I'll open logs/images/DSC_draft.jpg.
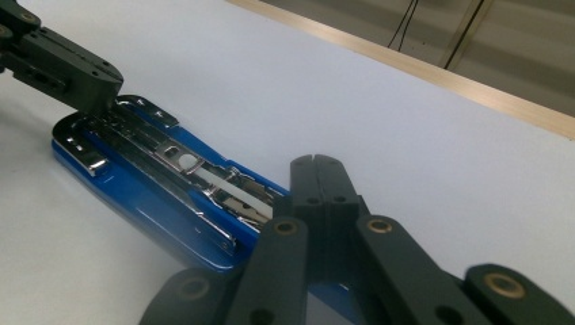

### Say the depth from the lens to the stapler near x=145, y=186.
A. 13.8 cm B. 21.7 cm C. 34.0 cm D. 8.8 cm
A

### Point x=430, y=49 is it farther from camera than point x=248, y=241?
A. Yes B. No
A

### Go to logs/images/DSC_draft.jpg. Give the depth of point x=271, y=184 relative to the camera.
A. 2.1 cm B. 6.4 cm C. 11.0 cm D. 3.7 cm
C

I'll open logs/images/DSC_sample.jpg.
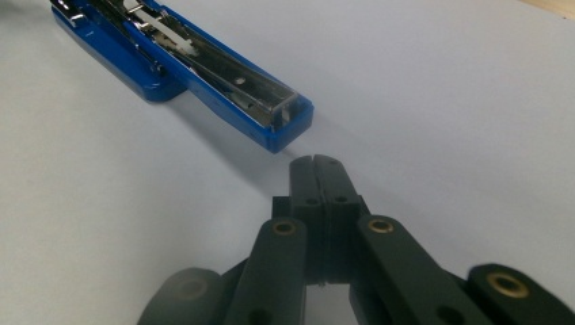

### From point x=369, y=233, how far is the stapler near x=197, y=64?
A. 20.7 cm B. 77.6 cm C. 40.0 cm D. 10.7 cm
D

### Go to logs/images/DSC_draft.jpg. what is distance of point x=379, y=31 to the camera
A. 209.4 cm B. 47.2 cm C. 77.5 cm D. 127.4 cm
D

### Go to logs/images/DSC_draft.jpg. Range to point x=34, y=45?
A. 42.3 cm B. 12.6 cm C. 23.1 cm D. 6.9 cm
B

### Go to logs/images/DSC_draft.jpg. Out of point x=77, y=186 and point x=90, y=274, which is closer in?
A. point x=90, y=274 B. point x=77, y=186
A

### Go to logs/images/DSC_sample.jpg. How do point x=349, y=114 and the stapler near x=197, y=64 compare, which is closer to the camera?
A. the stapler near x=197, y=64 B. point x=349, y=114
A

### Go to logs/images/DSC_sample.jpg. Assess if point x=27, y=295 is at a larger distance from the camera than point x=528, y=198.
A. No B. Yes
A

